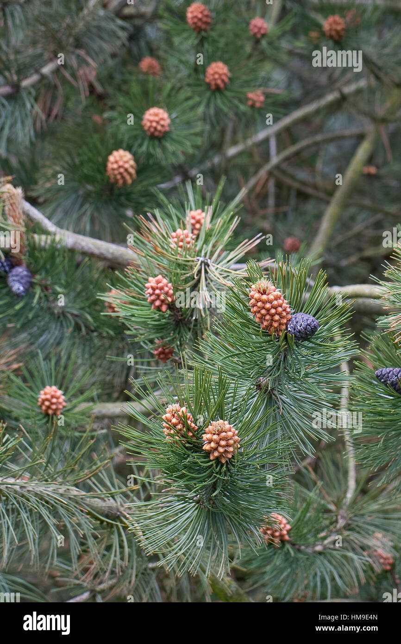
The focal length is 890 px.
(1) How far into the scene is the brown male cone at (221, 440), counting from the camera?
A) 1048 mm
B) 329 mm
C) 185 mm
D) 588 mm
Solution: D
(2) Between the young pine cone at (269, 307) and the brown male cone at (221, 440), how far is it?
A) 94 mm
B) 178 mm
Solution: A
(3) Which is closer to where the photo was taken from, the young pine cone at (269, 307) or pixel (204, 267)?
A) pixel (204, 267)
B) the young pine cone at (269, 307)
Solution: B
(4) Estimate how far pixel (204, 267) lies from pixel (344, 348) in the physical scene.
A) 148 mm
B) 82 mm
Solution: A
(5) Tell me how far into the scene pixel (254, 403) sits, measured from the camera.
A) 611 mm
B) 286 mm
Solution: A
